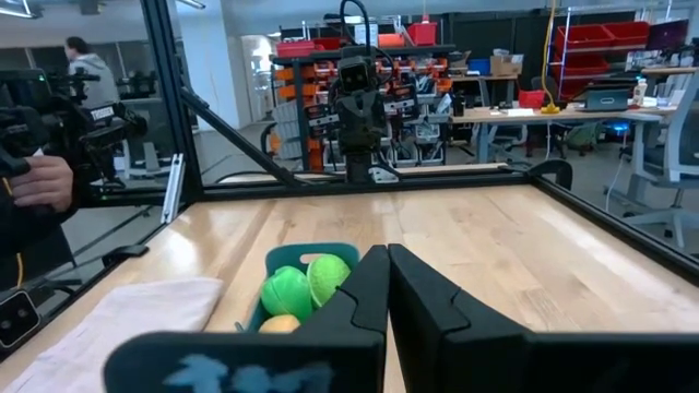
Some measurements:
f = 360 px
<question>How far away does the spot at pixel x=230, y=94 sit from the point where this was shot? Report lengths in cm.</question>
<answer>The depth is 475.7 cm.</answer>
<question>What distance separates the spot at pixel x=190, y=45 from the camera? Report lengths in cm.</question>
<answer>It's 453.5 cm away.</answer>
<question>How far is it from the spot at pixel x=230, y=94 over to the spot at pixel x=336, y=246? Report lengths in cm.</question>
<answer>Looks like 486.9 cm.</answer>
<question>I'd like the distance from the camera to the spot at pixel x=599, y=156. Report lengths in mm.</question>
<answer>About 3615 mm from the camera.</answer>
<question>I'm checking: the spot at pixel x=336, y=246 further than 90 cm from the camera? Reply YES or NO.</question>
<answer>NO</answer>
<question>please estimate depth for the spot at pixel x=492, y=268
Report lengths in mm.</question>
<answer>The depth is 439 mm.</answer>
